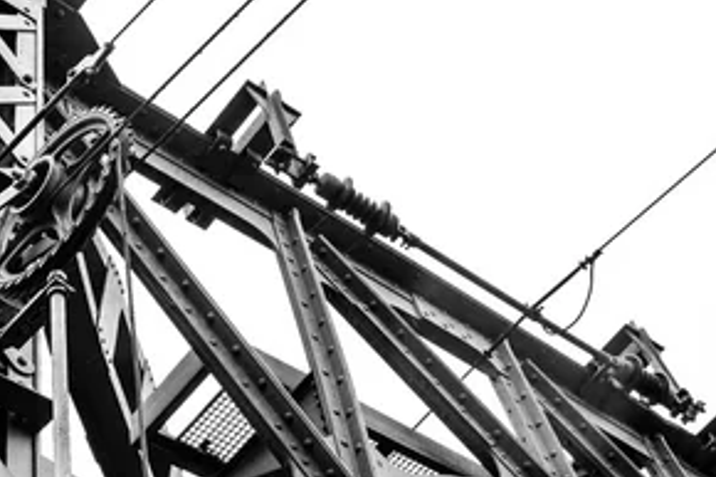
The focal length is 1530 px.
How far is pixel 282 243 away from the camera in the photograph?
793 centimetres

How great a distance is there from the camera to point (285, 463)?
20.5 feet

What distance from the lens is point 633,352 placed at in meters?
10.1

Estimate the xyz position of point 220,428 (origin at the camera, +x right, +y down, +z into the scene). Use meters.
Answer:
(-0.68, 0.94, 7.55)

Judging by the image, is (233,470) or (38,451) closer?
(38,451)

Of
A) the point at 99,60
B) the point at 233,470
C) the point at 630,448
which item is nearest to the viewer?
the point at 99,60

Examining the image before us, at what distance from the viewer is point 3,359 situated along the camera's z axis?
4.87m

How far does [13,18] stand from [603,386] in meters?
4.58

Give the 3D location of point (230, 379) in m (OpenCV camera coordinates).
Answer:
(-0.53, 0.58, 6.30)

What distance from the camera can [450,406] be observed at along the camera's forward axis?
795 centimetres

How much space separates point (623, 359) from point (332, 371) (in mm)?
3074

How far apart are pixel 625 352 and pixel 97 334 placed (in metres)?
5.16

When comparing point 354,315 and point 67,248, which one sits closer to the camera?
point 67,248

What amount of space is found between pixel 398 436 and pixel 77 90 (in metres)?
2.30

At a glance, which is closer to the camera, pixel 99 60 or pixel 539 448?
pixel 99 60

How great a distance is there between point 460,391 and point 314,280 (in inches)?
40.1

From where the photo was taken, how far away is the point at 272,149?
8006 millimetres

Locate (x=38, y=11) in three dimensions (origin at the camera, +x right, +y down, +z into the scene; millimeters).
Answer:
(-1448, -1028, 6917)

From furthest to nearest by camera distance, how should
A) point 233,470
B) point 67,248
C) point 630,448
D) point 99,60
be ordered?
point 630,448
point 233,470
point 99,60
point 67,248

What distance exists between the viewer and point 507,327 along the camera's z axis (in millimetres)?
9135

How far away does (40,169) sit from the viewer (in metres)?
4.97

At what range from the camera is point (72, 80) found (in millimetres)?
5933

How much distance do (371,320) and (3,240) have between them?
3355 mm
